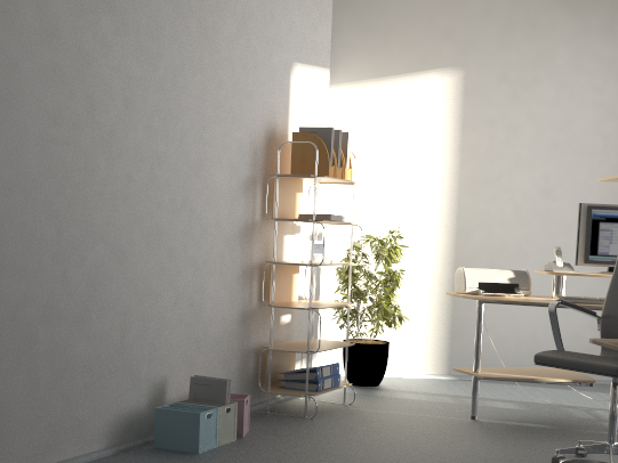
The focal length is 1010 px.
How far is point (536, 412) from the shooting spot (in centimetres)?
622

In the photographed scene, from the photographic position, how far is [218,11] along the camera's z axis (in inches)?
213

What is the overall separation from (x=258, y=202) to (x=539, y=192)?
2.68 m

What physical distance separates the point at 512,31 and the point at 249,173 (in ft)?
9.38

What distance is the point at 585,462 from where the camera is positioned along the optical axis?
3162 mm

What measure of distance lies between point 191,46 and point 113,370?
5.50ft

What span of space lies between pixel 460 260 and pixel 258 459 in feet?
11.2

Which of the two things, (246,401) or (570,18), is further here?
(570,18)

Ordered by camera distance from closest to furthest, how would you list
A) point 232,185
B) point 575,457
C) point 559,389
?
point 575,457 → point 232,185 → point 559,389

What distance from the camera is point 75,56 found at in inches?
171

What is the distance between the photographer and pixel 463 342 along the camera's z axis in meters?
7.62

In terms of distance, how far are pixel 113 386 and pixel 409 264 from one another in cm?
342

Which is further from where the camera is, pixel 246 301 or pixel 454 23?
pixel 454 23

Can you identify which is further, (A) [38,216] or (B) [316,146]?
(B) [316,146]

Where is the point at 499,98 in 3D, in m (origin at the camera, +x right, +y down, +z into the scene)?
(1.43, -0.99, 7.63)

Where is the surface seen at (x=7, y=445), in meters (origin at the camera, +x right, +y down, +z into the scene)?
(-1.19, 0.85, 4.00)

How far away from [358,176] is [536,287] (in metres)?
1.60

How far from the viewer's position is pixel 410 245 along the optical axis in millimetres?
7602

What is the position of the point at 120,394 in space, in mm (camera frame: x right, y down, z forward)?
(-876, 758, 4699)

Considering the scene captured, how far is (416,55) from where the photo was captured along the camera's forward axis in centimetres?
760

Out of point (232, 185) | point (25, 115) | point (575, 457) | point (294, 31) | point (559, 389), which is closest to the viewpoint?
point (25, 115)

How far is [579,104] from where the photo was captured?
766cm

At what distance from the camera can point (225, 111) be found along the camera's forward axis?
5.52 metres
